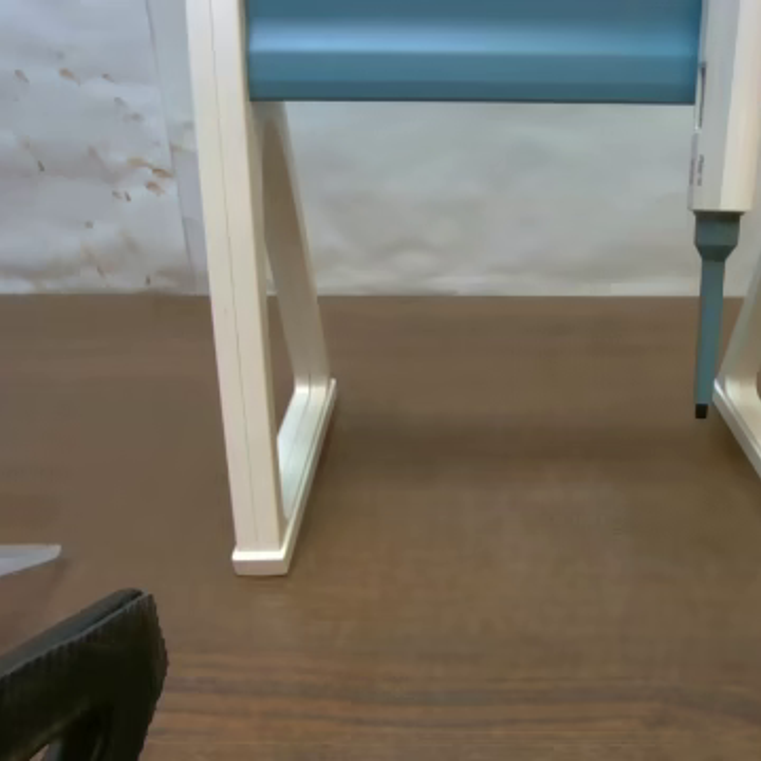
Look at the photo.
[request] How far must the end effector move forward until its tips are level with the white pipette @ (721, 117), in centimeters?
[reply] 21
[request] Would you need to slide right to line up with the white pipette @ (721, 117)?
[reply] yep
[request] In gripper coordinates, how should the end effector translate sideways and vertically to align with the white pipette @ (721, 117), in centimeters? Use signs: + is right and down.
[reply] 9, -4
